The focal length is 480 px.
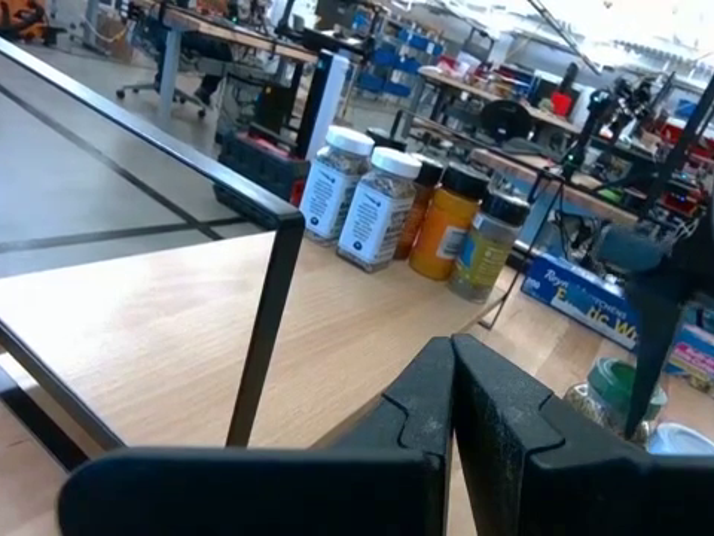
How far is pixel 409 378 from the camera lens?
7.9 centimetres

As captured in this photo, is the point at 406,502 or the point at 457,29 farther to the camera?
the point at 457,29

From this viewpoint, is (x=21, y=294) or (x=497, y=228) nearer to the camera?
(x=21, y=294)

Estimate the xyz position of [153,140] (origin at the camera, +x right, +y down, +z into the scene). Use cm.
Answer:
(-8.0, -5.0, 19.8)

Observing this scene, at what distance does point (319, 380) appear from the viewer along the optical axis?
294 mm

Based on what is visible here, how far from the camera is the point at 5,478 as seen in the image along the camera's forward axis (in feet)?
0.78

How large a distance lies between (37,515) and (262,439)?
0.309 ft

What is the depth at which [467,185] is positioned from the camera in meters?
0.44

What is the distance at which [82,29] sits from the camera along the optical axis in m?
4.11

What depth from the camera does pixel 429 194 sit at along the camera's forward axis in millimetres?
459

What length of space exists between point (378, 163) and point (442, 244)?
0.10 meters

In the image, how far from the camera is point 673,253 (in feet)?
0.74

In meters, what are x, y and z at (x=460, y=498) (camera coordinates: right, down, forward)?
(0.067, 0.148, 0.304)

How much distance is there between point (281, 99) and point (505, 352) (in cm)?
327.6

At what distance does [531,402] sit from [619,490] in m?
0.03

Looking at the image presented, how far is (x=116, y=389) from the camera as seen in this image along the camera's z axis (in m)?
0.24

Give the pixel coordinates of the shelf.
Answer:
[118,298]

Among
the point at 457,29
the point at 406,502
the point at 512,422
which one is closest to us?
the point at 406,502
